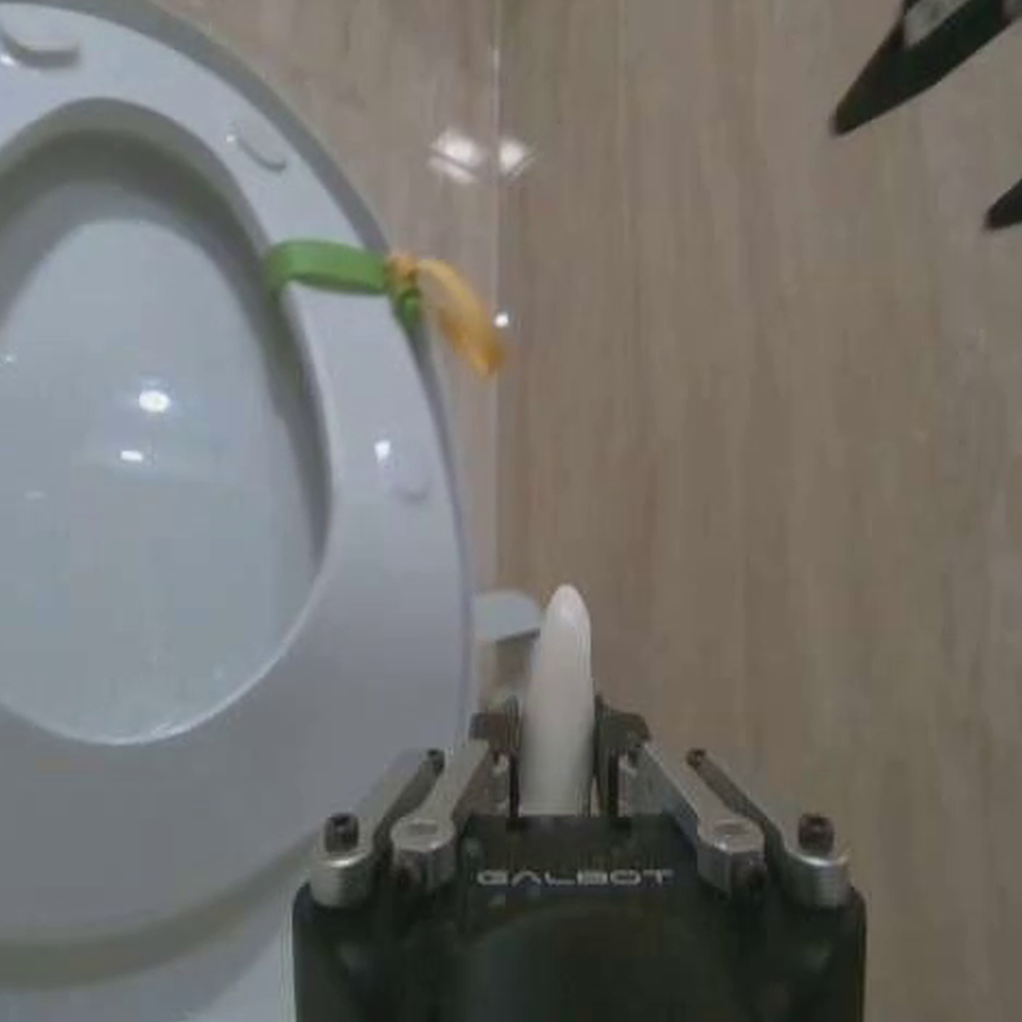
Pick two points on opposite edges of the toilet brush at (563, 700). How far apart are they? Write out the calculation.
True size: about 1.9 cm
Edge pixels: (524, 700), (593, 700)
Size in the image = 593 - 524 = 69 px
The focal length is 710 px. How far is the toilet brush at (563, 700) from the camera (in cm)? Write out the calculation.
Distance from the camera = focal length * true size / size in the image = 710 * 1.9 / 69 = 19.6 cm
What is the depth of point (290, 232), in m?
0.481
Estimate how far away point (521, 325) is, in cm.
97.1
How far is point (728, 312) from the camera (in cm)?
69.5
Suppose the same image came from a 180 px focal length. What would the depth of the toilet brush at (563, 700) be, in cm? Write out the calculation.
Distance from the camera = focal length * true size / size in the image = 180 * 1.9 / 69 = 5.0 cm
